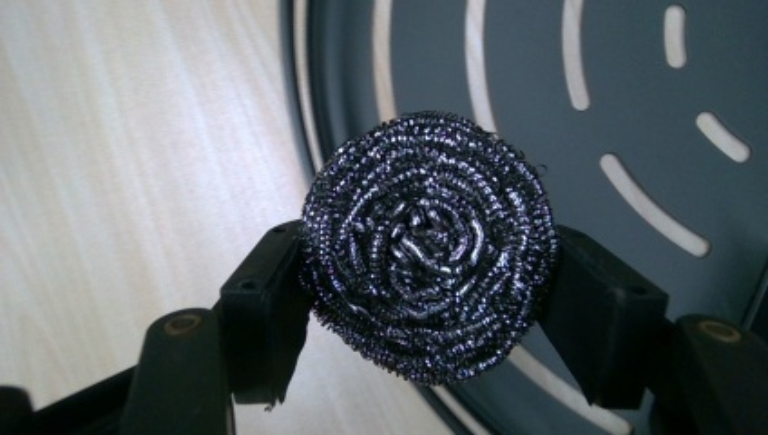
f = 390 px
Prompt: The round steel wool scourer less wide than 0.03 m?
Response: No.

